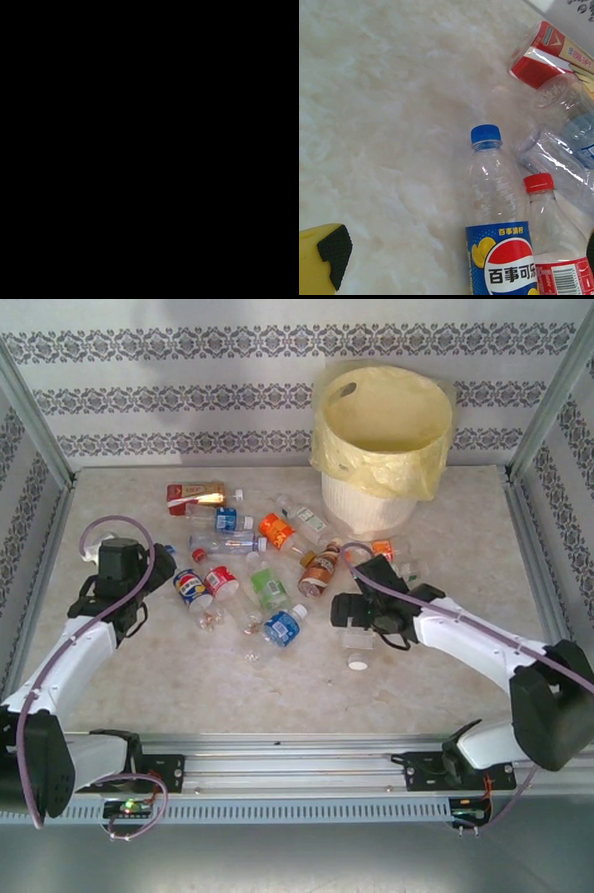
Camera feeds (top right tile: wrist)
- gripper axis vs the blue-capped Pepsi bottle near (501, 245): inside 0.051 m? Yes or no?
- No
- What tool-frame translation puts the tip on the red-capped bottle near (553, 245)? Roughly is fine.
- Right 0.08 m / down 0.10 m / forward 0.09 m
